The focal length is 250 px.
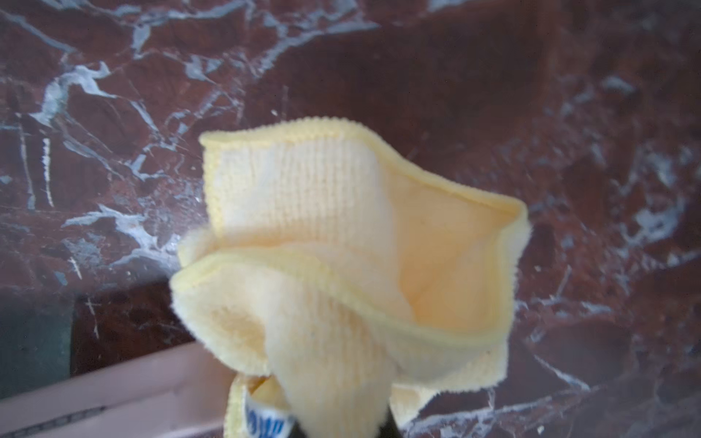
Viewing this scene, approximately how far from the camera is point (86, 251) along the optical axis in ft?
0.434

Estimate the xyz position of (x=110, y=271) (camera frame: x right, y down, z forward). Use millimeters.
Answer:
(-130, 27, 137)

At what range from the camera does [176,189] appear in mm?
123

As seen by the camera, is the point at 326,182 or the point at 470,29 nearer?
the point at 326,182

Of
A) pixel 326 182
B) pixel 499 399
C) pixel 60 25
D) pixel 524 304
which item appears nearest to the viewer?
pixel 326 182

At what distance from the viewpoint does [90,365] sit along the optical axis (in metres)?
0.157

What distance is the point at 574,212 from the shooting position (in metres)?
0.133

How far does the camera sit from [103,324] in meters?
0.148

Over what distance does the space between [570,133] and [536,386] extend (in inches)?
6.41

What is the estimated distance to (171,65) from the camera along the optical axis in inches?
4.18

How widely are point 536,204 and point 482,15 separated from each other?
8.9 centimetres

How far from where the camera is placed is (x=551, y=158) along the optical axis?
124 mm

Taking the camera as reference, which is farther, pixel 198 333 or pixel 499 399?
pixel 499 399

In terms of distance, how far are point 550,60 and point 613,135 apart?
50mm

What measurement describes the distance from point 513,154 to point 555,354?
0.447ft

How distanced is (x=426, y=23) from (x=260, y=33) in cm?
7.0

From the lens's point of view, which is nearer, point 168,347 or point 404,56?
point 404,56

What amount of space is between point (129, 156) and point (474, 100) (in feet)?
0.541

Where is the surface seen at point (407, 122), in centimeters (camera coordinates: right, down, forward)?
(3.0, -4.3, 11.6)

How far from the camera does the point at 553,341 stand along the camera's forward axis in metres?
0.162

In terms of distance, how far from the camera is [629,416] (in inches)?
7.43

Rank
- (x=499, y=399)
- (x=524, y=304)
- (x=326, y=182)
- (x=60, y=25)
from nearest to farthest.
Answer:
(x=326, y=182) < (x=60, y=25) < (x=524, y=304) < (x=499, y=399)

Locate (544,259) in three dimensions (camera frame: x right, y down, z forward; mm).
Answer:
(116, 22, 142)
